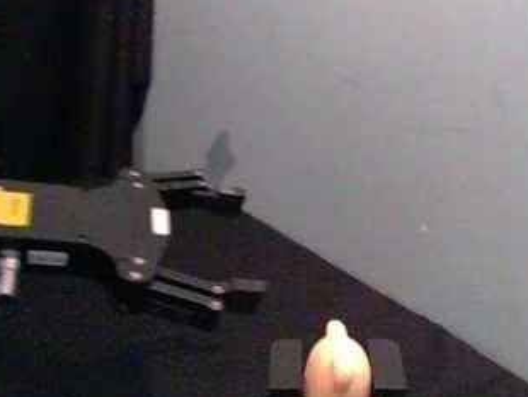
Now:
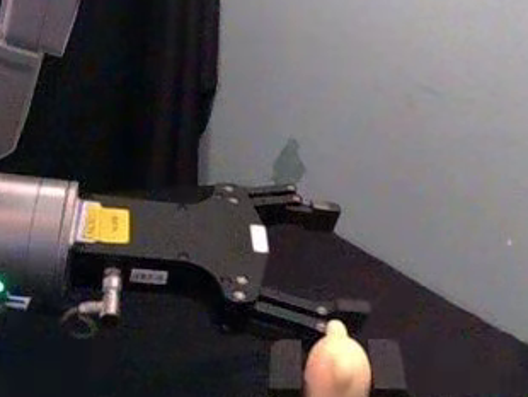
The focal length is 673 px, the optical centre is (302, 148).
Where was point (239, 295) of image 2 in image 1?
[135, 275]
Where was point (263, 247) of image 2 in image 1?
[163, 230]
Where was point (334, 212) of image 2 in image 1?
[239, 196]
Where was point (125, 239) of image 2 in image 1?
[24, 222]
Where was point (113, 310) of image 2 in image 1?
[7, 291]
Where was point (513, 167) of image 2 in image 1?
[427, 156]
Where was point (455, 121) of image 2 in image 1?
[374, 111]
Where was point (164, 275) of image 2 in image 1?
[63, 256]
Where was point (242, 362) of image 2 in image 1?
[157, 345]
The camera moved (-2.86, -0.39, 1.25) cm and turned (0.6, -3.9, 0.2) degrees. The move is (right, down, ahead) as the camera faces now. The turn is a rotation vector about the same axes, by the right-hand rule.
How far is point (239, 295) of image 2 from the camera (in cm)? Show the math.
In image 1: (135, 275)
Lens distortion: small
Corrected for the turn = (135, 275) rotated by (-0.6, 3.9, -0.2) degrees = (183, 281)
Disparity in x = 183 − 239 = -56 px
Pixels from centre = 183 − 302 = -119 px
Depth = (focal length × move right − pixels from centre × move ahead) ÷ disparity = (673 × (-2.86) − (-119) × 1.25) ÷ (-56) = (-1924.78 − (-148.75)) ÷ (-56) = -1776.03 ÷ (-56) = 31.7 cm
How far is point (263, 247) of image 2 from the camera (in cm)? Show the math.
In image 1: (163, 230)
Lens distortion: small
Corrected for the turn = (163, 230) rotated by (-0.6, 3.9, -0.2) degrees = (210, 237)
Disparity in x = 210 − 263 = -53 px
Pixels from centre = 210 − 302 = -92 px
Depth = (focal length × move right − pixels from centre × move ahead) ÷ disparity = (673 × (-2.86) − (-92) × 1.25) ÷ (-53) = (-1924.78 − (-115)) ÷ (-53) = -1809.78 ÷ (-53) = 34.1 cm
